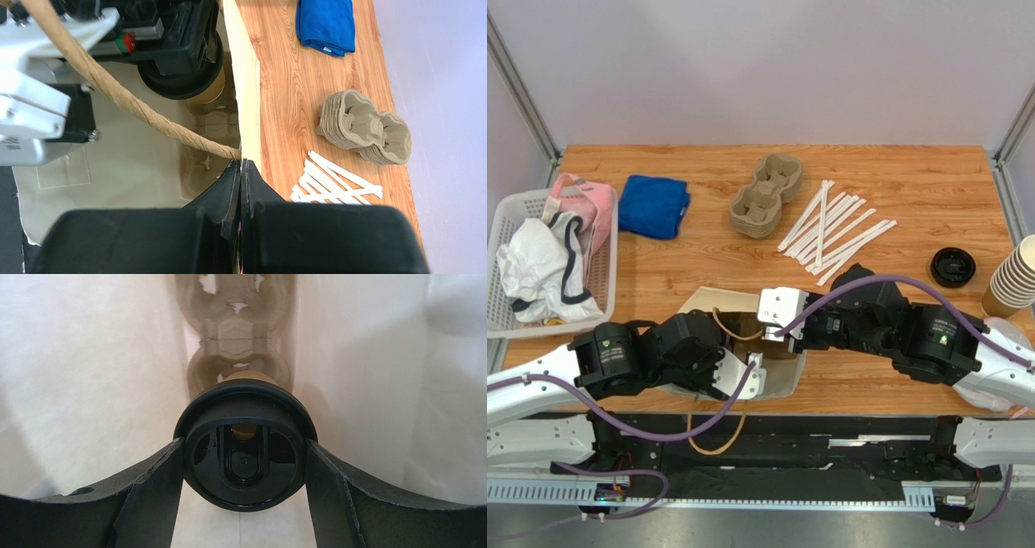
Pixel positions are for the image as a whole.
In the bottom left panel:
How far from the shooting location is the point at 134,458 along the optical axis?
24.6 centimetres

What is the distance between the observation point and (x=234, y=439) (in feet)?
0.461

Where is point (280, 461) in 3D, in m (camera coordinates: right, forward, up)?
(0.018, 0.136, -0.026)

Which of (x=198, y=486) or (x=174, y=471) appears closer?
(x=174, y=471)

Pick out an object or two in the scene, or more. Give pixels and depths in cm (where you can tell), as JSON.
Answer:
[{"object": "pulp carrier", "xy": [237, 325]}, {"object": "takeout coffee", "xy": [245, 451], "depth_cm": 14.1}, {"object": "paper bag", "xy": [85, 388]}]

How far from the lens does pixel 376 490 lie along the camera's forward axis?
0.241ft

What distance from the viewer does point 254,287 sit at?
198 millimetres

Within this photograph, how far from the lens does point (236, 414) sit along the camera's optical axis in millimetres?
123

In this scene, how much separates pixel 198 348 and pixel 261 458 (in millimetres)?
135

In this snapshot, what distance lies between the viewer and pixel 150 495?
8.5cm

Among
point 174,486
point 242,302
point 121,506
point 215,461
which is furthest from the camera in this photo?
point 242,302

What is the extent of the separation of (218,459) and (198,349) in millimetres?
128

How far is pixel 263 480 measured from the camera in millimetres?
139

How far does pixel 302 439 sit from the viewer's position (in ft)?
0.429

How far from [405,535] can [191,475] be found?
0.105 m

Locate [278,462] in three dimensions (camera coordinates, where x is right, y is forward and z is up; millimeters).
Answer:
(17, 136, -27)

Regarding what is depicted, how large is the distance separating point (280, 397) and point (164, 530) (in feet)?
0.274
